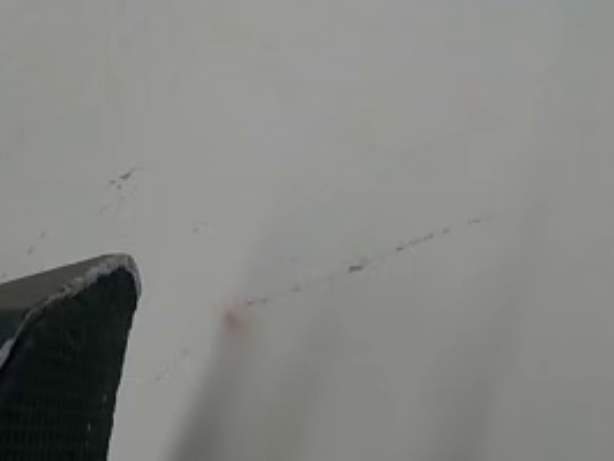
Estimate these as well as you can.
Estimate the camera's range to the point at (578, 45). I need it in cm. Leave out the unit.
19

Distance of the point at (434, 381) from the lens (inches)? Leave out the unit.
6

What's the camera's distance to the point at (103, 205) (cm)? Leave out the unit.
16

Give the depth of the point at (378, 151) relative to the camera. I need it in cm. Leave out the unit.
17

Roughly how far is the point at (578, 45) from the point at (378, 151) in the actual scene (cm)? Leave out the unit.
5

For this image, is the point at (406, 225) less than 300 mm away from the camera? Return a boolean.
true

